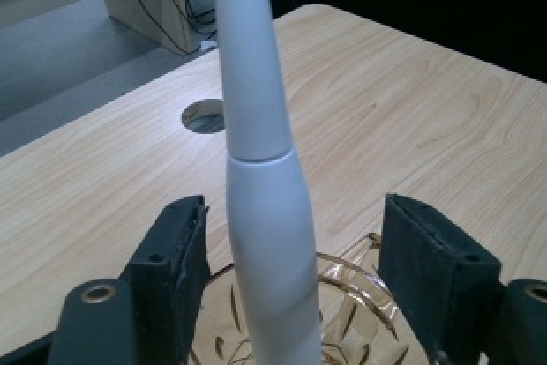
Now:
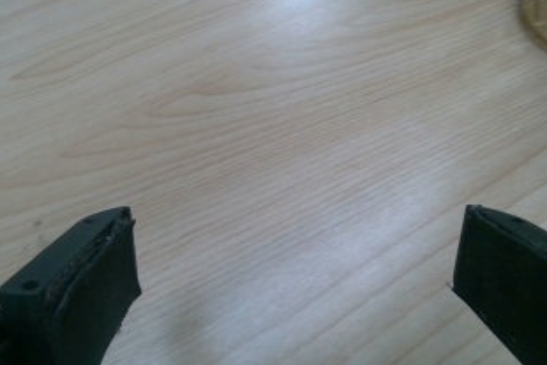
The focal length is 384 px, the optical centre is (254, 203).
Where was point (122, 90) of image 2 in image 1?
out of view
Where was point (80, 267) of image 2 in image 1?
on the gripper
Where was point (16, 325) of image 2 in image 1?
on the gripper
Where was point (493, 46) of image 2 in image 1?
out of view
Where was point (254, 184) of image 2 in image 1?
out of view
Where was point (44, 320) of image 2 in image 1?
on the gripper
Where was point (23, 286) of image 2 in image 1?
on the gripper
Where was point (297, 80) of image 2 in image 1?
out of view
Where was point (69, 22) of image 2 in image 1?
out of view
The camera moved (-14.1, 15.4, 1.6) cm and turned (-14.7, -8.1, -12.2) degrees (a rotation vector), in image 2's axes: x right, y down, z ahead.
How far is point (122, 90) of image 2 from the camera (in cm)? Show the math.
Match in image 1: out of view, so can't triangulate
Estimated depth ≈ 17.6 cm
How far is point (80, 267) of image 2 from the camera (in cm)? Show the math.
Match in image 1: it moves with the camera, so can't triangulate
Estimated depth ≈ 7.1 cm
